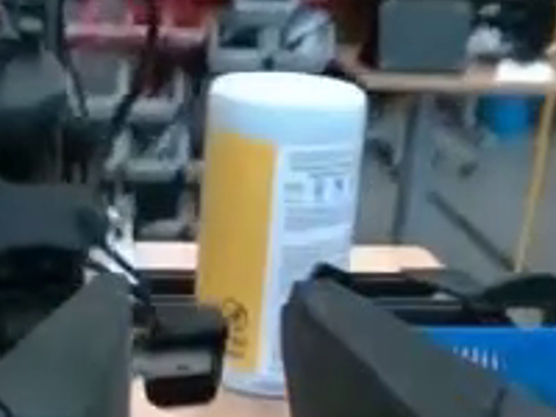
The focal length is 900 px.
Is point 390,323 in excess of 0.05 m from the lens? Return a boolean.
true
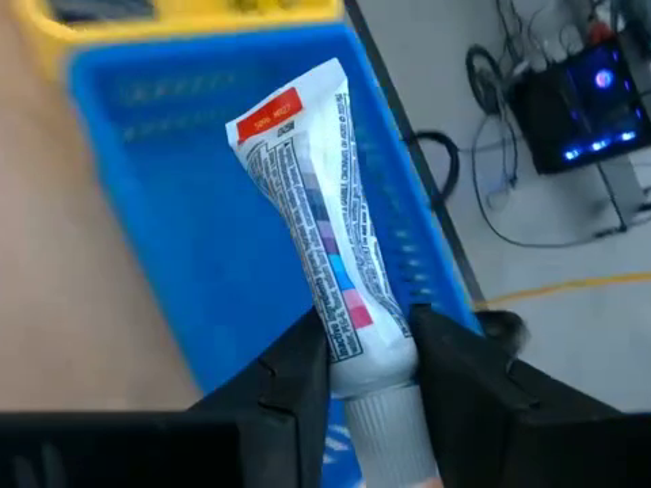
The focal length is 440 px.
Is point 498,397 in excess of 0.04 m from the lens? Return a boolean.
true
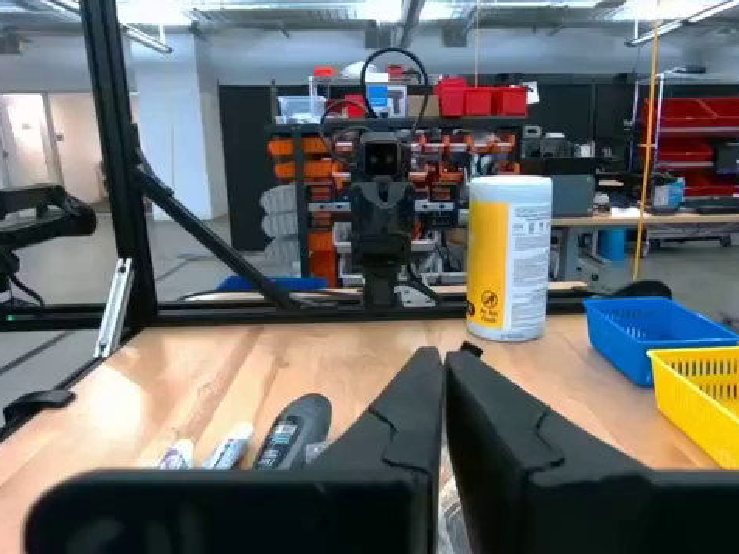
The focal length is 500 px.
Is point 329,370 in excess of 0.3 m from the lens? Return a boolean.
true
